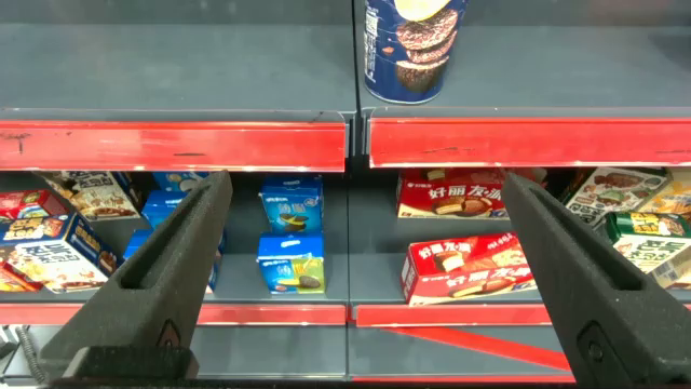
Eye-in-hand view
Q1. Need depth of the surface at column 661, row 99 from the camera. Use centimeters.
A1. From the lens, the surface at column 661, row 99 is about 30.8 centimeters away.

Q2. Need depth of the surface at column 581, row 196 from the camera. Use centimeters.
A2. From the lens, the surface at column 581, row 196 is about 70.5 centimeters away.

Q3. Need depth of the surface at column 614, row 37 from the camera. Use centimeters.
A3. From the lens, the surface at column 614, row 37 is about 36.8 centimeters away.

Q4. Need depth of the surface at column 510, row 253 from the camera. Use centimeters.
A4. From the lens, the surface at column 510, row 253 is about 62.1 centimeters away.

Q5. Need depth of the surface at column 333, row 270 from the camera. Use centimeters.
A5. From the lens, the surface at column 333, row 270 is about 76.4 centimeters away.

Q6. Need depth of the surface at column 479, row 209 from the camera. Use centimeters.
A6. From the lens, the surface at column 479, row 209 is about 80.3 centimeters away.

